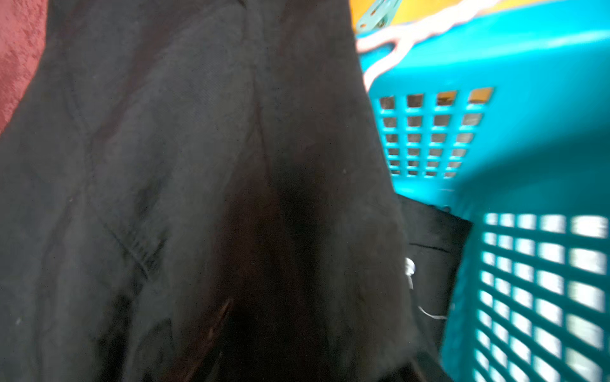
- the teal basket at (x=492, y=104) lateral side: right
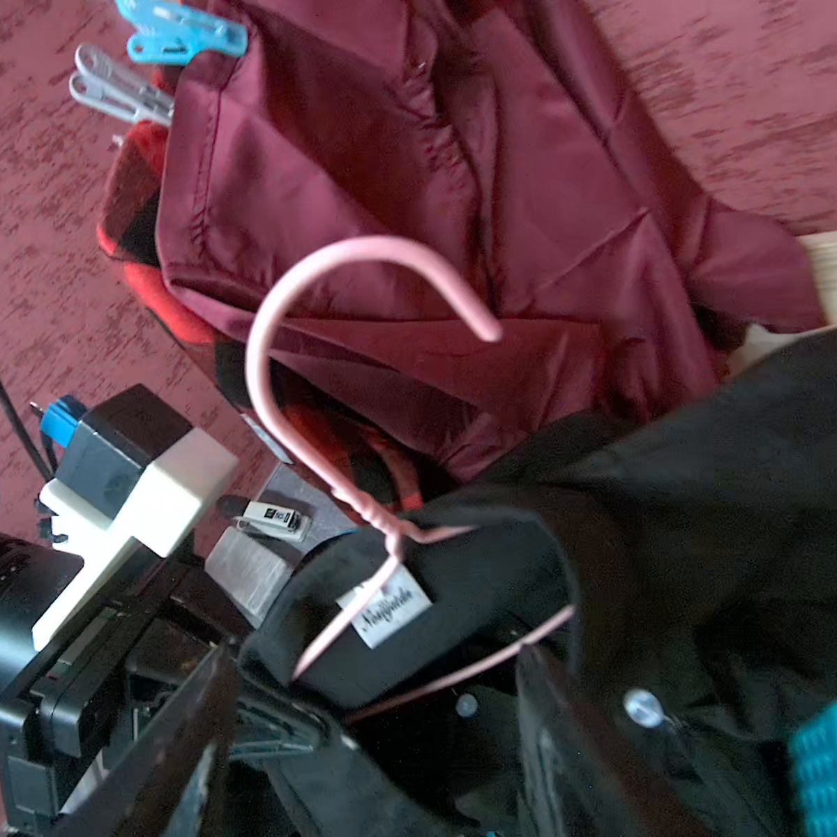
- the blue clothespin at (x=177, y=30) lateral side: left
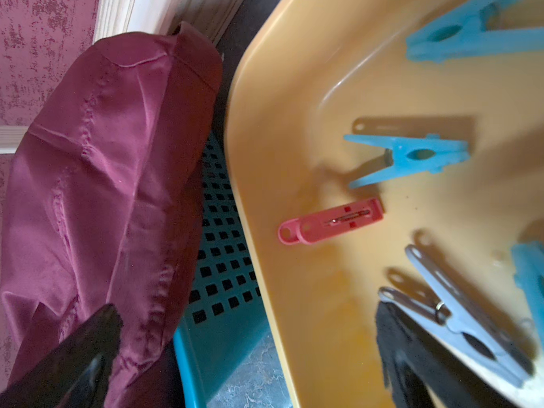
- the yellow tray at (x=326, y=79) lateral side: right
